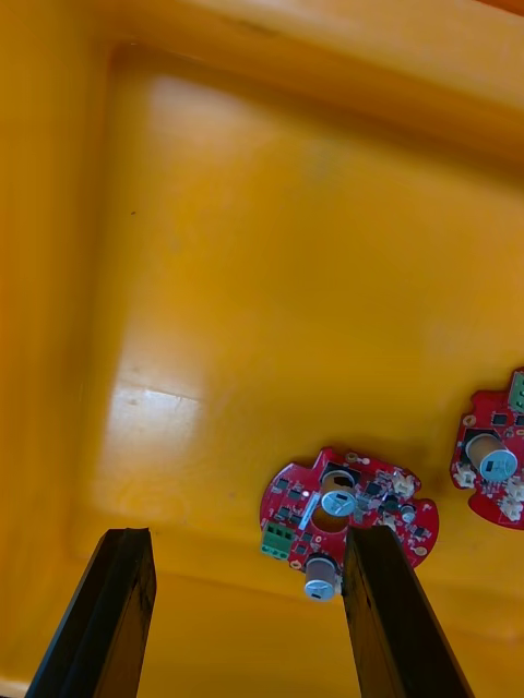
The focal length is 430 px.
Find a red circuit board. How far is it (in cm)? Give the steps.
Position in the image: (288, 497)
Edges: (260, 510), (437, 510)
Span in pixels = 437 - 260 = 177 px
Actual span ≈ 9.0 cm
Distance = focal length · actual span / span in pixels = 430 · 9.0 / 177 = 21.9 cm
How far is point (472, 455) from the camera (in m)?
0.191
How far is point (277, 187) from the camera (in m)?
0.159
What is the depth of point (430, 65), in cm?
8.8
